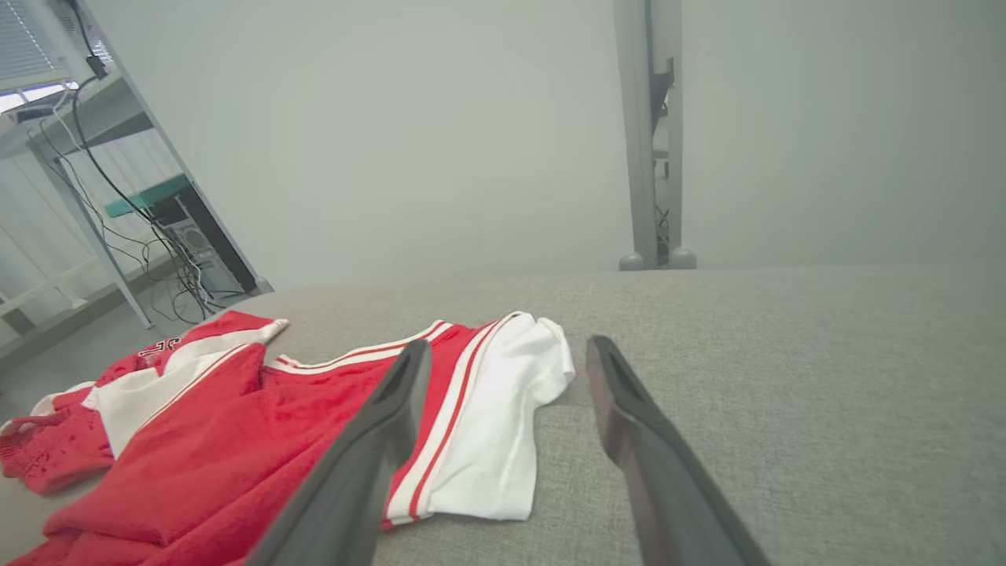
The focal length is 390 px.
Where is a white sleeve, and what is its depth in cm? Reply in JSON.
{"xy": [483, 480], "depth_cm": 17.6}
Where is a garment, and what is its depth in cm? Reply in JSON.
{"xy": [225, 419], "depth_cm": 23.9}
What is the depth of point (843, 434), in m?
0.172
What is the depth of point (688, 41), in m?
0.438
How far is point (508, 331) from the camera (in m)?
0.241
